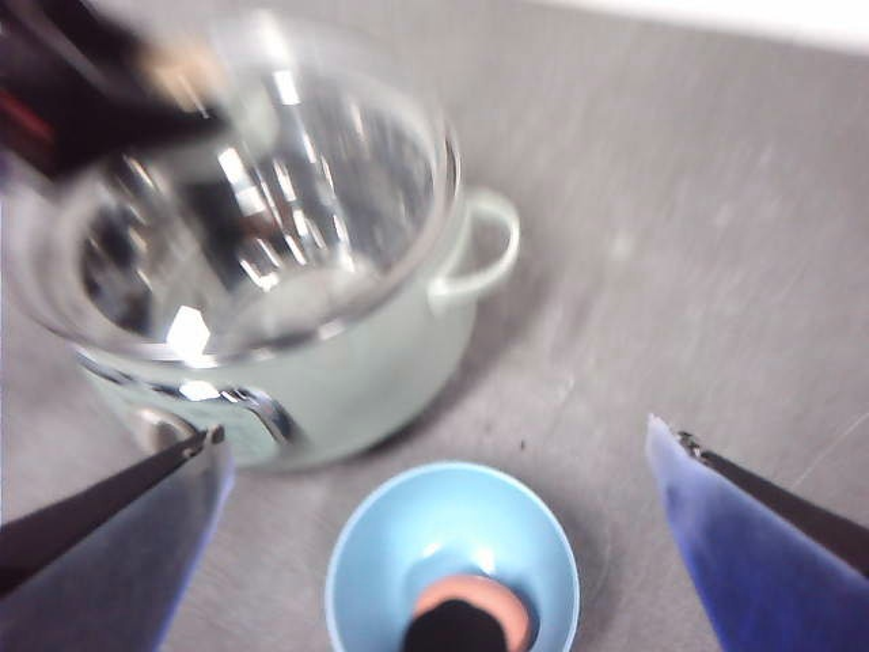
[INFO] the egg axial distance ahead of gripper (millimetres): 118
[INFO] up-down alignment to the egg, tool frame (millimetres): 167 down
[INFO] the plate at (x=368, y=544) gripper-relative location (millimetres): 40 to the left, 151 down, 143 forward
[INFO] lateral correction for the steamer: left
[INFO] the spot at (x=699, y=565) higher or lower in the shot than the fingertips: lower
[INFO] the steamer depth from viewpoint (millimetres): 316
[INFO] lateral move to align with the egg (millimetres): 16 to the right
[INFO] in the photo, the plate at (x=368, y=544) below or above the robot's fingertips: below
